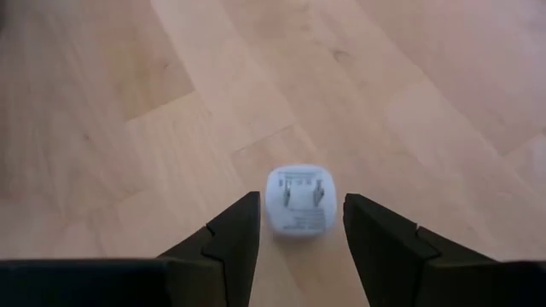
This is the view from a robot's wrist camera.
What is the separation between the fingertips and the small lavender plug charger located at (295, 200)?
0.004 m
